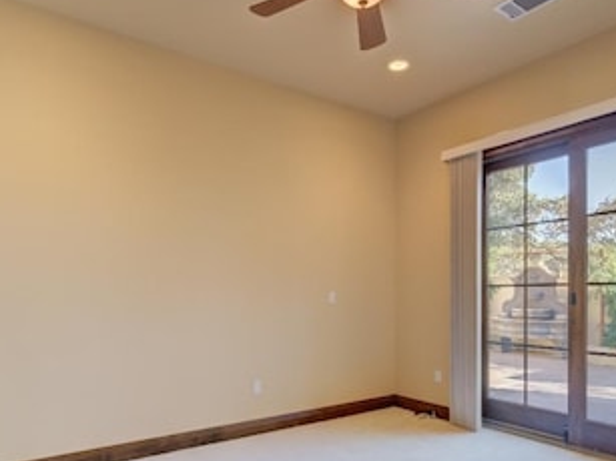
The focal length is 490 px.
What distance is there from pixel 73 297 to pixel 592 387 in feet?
12.6

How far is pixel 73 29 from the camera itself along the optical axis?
3560 mm

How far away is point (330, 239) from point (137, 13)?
2.41 meters

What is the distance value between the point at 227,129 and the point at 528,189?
259 cm

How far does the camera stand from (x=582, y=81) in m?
3.84

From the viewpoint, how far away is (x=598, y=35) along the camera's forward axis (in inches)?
149

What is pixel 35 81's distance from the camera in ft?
11.0

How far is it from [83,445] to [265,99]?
3140 mm

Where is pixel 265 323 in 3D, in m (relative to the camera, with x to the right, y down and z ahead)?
(-0.37, 0.85, 4.22)

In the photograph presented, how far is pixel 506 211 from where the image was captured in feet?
14.4

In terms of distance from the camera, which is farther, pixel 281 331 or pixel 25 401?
pixel 281 331

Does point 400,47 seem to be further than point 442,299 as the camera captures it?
No

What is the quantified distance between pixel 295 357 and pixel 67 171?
2.39 m

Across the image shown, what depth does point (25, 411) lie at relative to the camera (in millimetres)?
2994

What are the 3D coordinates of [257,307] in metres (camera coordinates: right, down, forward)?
(-0.44, 0.71, 4.20)

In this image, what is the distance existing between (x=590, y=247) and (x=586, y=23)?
1.56 meters

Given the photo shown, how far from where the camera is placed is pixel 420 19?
3.50 meters

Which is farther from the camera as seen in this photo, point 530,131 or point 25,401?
point 530,131

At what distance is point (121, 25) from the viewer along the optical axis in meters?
3.63

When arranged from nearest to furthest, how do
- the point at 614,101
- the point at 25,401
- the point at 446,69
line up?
the point at 25,401 < the point at 614,101 < the point at 446,69

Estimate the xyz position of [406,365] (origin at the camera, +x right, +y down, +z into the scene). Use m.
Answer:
(1.03, 1.45, 4.95)

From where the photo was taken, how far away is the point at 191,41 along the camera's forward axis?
384 cm

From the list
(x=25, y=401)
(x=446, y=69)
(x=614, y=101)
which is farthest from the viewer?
(x=446, y=69)
